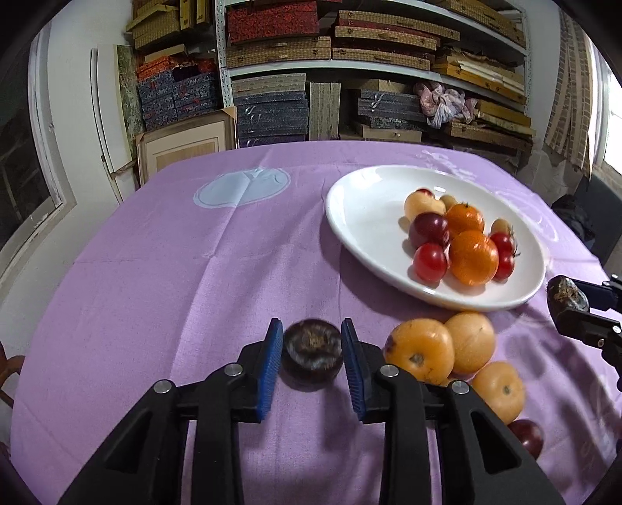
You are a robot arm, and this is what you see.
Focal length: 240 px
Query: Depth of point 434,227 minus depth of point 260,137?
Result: -98.2cm
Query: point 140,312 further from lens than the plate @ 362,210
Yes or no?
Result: no
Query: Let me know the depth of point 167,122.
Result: 106.6cm
